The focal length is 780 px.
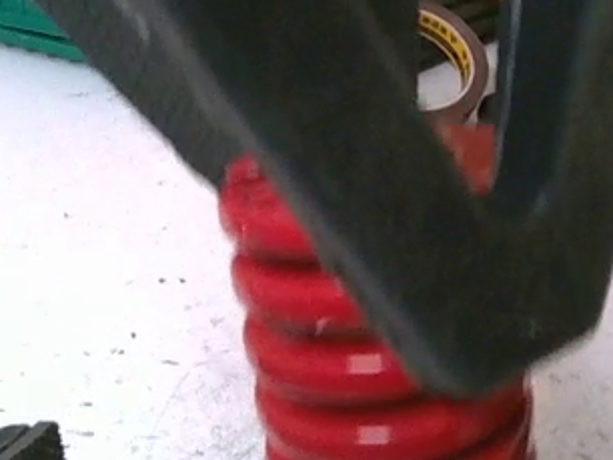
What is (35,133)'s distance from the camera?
1.363ft

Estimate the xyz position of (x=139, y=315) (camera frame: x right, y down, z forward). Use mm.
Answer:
(-74, 37, 351)

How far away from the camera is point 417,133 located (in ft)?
0.18

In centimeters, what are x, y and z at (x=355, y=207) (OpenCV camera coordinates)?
(0.4, -0.2, 5.6)

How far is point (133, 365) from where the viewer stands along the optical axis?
0.33 m

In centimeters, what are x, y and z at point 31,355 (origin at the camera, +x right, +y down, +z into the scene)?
(-11.3, 5.1, 32.9)

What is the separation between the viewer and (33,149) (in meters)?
0.41

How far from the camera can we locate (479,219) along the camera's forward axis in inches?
2.35

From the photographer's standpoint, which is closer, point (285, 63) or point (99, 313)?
point (285, 63)

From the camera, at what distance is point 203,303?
0.36 metres

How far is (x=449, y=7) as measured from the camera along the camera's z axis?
1.774ft

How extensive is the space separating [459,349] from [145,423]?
27.2 cm

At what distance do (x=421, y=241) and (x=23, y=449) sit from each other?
0.176 ft

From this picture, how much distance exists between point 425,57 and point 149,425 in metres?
0.30

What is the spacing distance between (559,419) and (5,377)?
0.781 ft

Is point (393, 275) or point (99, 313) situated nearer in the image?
point (393, 275)

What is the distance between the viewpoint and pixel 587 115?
6.1cm

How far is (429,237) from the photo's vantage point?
5.9 cm

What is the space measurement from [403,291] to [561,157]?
17mm
